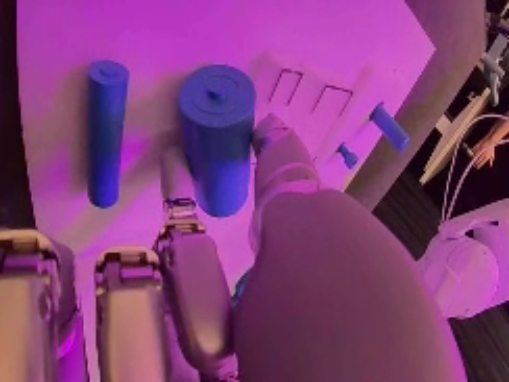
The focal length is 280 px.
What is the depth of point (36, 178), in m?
0.096
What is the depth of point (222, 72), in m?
0.114
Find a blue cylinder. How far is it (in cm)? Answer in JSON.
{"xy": [217, 101], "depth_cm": 10.9}
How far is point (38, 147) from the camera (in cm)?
8.9
